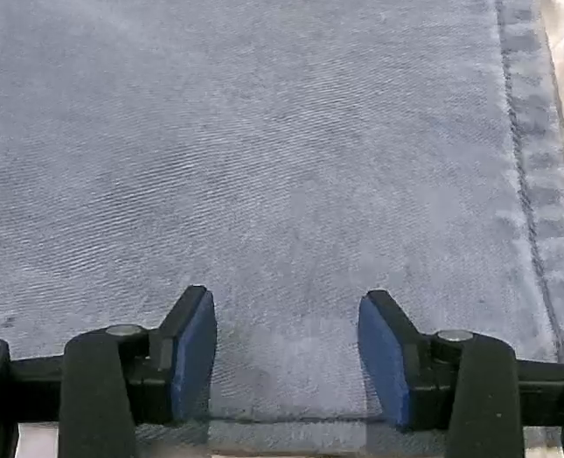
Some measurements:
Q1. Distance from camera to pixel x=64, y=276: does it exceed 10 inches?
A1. No.

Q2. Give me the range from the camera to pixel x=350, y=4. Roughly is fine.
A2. About 9 inches.

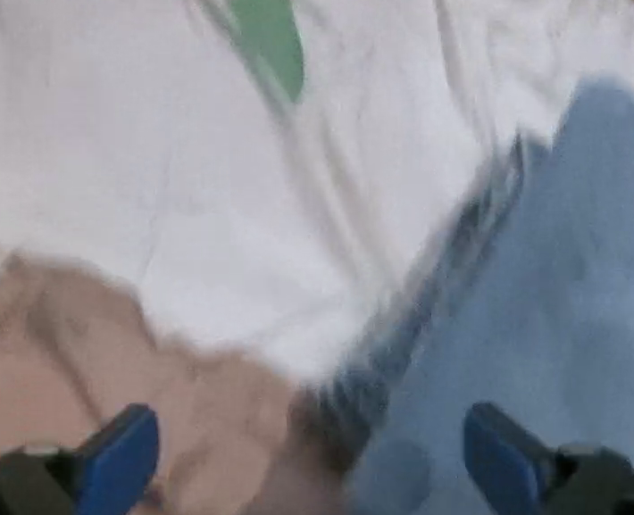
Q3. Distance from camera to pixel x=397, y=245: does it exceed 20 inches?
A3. No.

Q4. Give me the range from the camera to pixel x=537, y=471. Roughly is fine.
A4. About 4 inches.

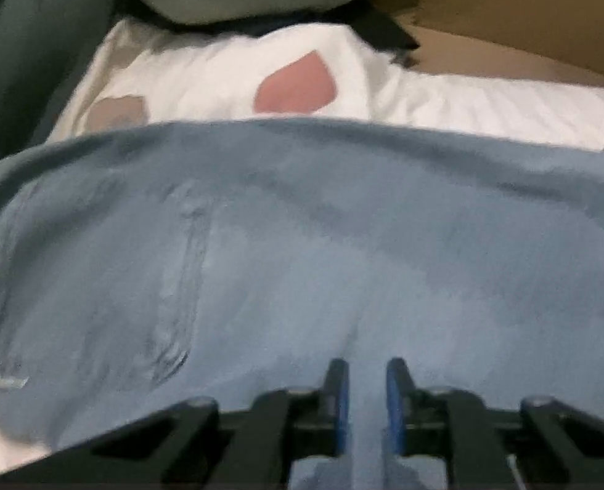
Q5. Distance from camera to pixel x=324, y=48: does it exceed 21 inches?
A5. No.

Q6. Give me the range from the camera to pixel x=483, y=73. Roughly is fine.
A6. About 18 inches.

